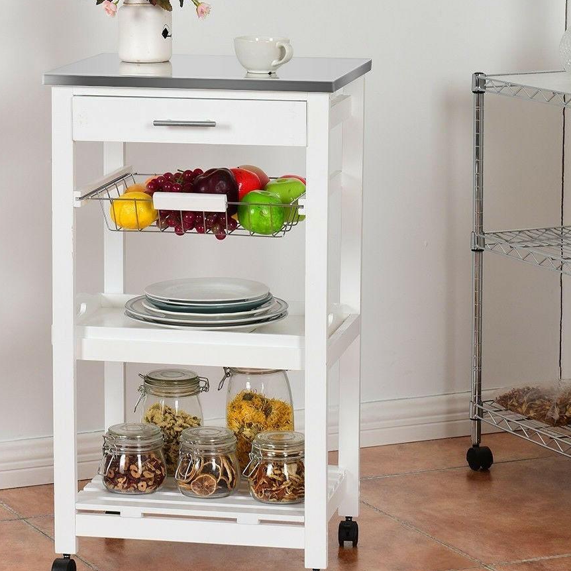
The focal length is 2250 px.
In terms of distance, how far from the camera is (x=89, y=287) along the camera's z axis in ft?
16.7

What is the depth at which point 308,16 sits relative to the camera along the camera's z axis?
5223 mm

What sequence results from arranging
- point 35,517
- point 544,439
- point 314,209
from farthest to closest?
point 544,439, point 35,517, point 314,209

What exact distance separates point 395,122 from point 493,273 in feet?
1.78

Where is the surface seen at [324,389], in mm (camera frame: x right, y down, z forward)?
(68, 179, 3882)

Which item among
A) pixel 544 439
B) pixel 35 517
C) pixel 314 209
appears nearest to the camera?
pixel 314 209

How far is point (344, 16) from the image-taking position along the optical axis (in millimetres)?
5270

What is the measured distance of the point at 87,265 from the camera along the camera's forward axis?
5069 millimetres

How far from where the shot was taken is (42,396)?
5.07 metres

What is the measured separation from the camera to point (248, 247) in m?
5.27

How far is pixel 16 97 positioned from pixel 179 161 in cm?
42

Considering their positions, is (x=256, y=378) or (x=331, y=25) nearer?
(x=256, y=378)

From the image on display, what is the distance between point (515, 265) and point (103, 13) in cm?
138

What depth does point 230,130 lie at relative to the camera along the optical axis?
3.79 m

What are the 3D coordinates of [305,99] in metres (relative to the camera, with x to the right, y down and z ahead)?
(0.03, -0.31, 3.75)

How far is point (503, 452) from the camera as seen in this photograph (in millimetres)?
5493

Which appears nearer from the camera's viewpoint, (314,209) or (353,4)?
(314,209)

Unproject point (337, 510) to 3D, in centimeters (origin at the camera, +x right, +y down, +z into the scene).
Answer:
(10, 45, 454)

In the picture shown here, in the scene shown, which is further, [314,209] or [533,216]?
[533,216]

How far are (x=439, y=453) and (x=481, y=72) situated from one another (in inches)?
36.7

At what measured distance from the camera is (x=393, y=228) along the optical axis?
5.50 metres

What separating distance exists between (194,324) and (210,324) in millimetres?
29

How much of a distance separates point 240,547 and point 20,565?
44 centimetres
